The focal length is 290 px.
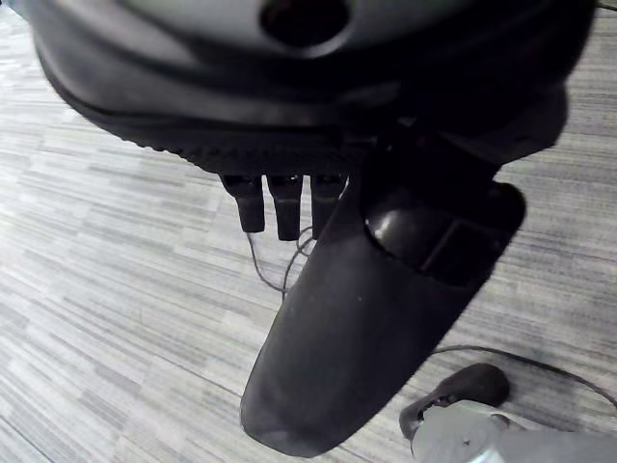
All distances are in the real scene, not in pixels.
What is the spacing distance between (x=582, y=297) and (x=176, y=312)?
35.74 inches

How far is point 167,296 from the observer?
81.6cm

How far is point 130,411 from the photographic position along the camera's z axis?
0.744 metres

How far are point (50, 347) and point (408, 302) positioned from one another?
1.223 meters

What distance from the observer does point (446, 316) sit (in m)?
0.065

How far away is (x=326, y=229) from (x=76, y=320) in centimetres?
113.4

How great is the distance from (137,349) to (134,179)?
1.861 feet

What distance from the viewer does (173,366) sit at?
74.6 centimetres

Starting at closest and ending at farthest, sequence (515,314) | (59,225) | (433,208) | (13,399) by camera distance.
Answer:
(433,208) → (515,314) → (13,399) → (59,225)

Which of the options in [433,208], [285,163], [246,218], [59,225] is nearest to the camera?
[433,208]

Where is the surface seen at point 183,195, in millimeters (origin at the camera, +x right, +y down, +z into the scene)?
(-438, -150, 914)

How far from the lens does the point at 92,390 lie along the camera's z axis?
2.617ft

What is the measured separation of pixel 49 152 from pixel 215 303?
1091 mm

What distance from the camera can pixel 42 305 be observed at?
94.8cm

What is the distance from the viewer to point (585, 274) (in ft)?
1.747

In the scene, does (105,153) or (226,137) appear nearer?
(226,137)

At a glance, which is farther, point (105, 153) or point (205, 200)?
point (105, 153)

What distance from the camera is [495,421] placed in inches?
12.93

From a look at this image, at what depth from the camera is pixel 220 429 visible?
664 millimetres

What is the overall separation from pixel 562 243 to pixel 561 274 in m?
0.060

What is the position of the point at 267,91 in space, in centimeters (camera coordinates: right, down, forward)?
(-1.0, -2.7, 5.1)

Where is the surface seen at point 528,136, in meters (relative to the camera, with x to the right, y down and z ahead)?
(0.043, -0.023, 0.062)

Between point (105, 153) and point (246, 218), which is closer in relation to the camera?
point (246, 218)
